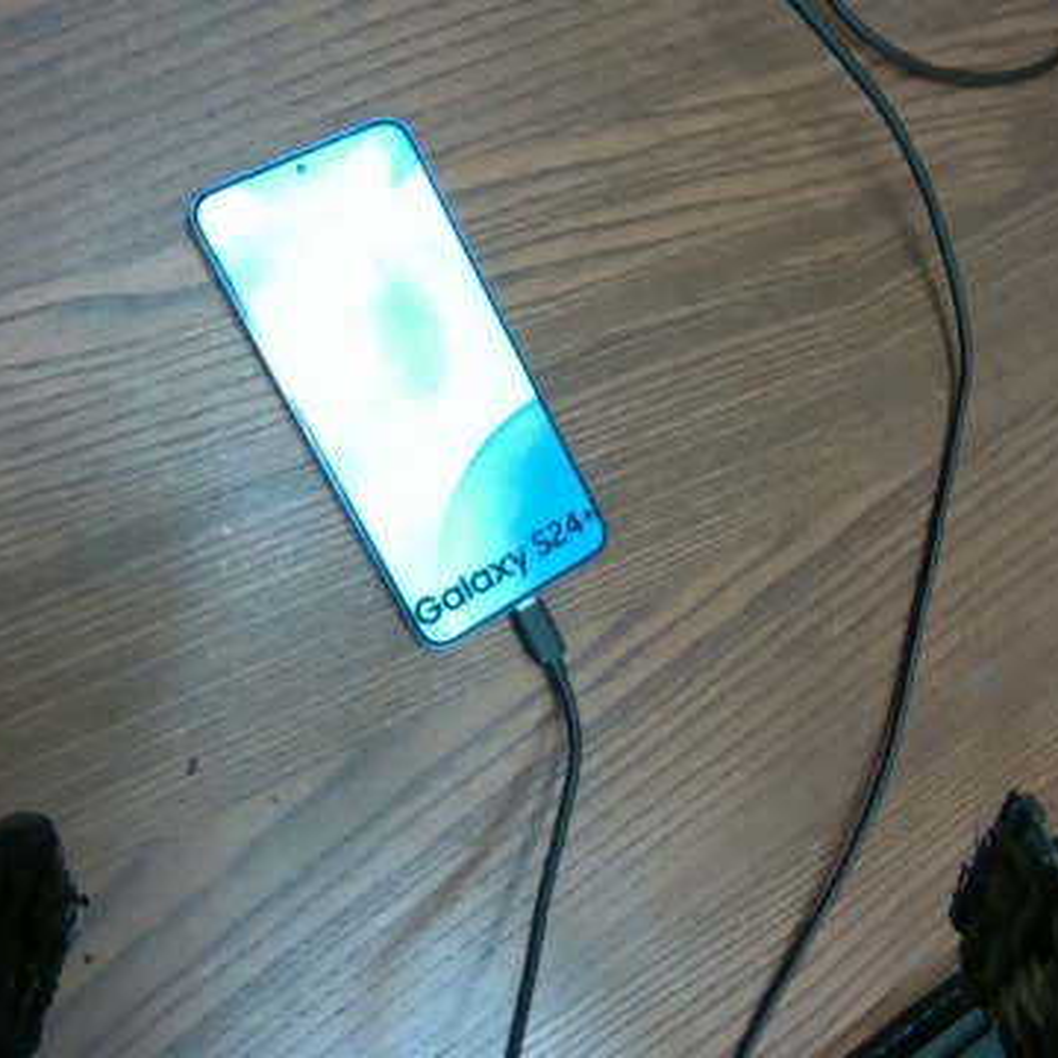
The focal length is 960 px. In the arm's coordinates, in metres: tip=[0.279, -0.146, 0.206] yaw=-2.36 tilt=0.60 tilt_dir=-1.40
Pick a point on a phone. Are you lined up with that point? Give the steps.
Phone: at (327, 233)
Where the gripper would land if lowered straight down: (275, 648)
Offset right in the picture ≈ 0.012 m
Offset up in the picture ≈ 0.128 m
Picture right, in the arm's axes = (cos(yaw), sin(yaw)) = (cos(-2.36), sin(-2.36)) = (-0.710, -0.704)
Picture up, in the arm's axes = (-sin(yaw), cos(yaw)) = (0.704, -0.710)
Move = offset right × picture right + offset up × picture up = 0.012 × (-0.710, -0.704) + 0.128 × (0.704, -0.710) = (0.082, -0.099) m
Target = tip + move = (0.279, -0.146) + (0.082, -0.099) = (0.361, -0.245) m
Length of the move = √(0.082² + (-0.099)²) = 0.129 m
Lined up (within 0.02 m)? 0.129 ≥ 0.02, so no
